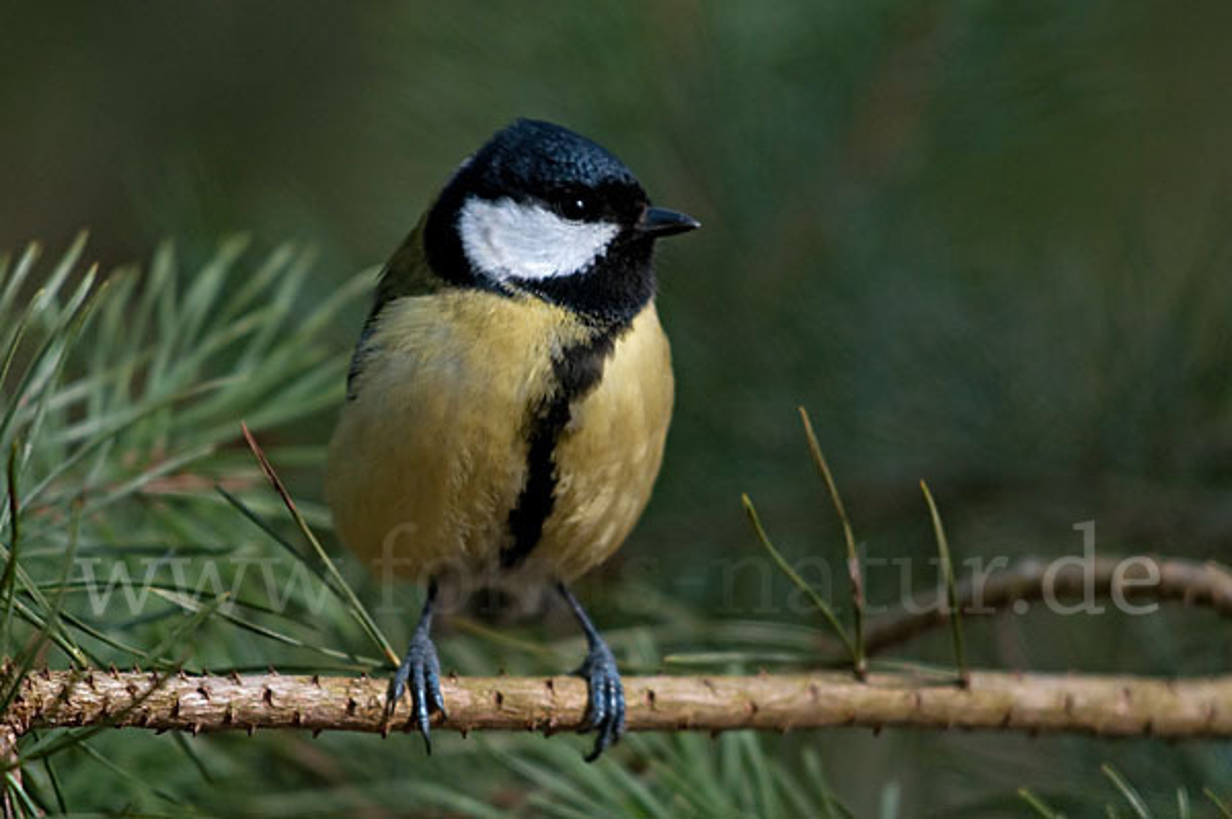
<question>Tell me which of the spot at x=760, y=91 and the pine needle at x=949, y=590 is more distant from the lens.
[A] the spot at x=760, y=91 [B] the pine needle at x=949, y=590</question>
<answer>A</answer>
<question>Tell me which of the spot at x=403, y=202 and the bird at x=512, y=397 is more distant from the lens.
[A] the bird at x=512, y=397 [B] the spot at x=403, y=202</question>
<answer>B</answer>
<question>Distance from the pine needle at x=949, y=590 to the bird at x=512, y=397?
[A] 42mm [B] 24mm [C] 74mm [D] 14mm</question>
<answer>C</answer>
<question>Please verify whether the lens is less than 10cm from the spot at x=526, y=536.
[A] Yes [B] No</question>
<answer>B</answer>
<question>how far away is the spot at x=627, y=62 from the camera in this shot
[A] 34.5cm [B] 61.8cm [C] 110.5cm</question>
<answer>A</answer>
